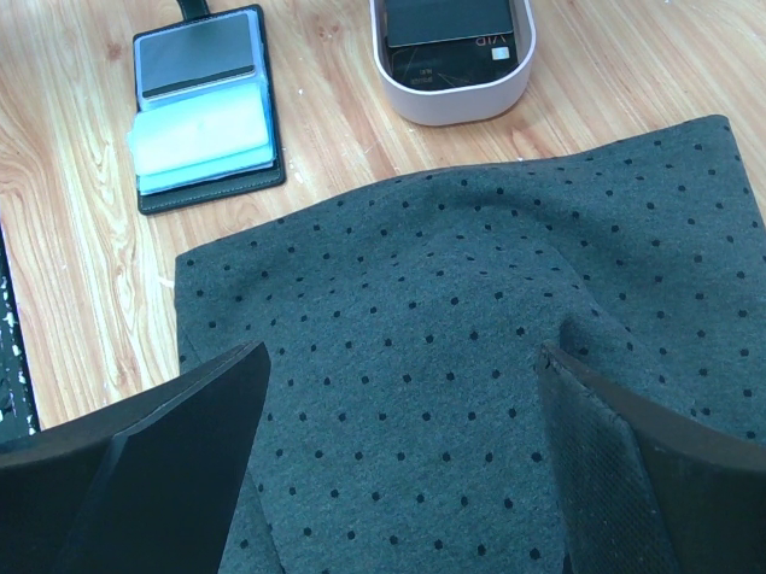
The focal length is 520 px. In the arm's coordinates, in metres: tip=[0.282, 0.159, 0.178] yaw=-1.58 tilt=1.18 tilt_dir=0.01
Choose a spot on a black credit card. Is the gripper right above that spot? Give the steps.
Black credit card: pixel (461, 63)
Spot straight below the gripper: (418, 395)
Error right in the picture ≈ 0.027 m
Error up in the picture ≈ 0.224 m
Picture right, in the arm's axes = (cos(yaw), sin(yaw)) = (cos(-1.58), sin(-1.58)) = (-0.009, -1.000)
Picture up, in the arm's axes = (-sin(yaw), cos(yaw)) = (1.000, -0.009)
Move = error right · picture right + error up · picture up = 0.027 · (-0.009, -1.000) + 0.224 · (1.000, -0.009) = (0.224, -0.029) m
Goal = tip + move = (0.282, 0.159) + (0.224, -0.029) = (0.506, 0.130) m
Distance to move = √(0.224² + (-0.029)²) = 0.226 m
Lined up (within 0.02 m)? 0.226 ≥ 0.02, so no
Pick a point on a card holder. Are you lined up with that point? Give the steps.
Card holder: pixel (256, 180)
Spot straight below the gripper: (418, 395)
Error right in the picture ≈ -0.113 m
Error up in the picture ≈ 0.150 m
Picture right, in the arm's axes = (cos(yaw), sin(yaw)) = (cos(-1.58), sin(-1.58)) = (-0.009, -1.000)
Picture up, in the arm's axes = (-sin(yaw), cos(yaw)) = (1.000, -0.009)
Move = error right · picture right + error up · picture up = -0.113 · (-0.009, -1.000) + 0.150 · (1.000, -0.009) = (0.151, 0.112) m
Goal = tip + move = (0.282, 0.159) + (0.151, 0.112) = (0.433, 0.271) m
Distance to move = √(0.151² + 0.112²) = 0.188 m
Lined up (within 0.02 m)? 0.188 ≥ 0.02, so no
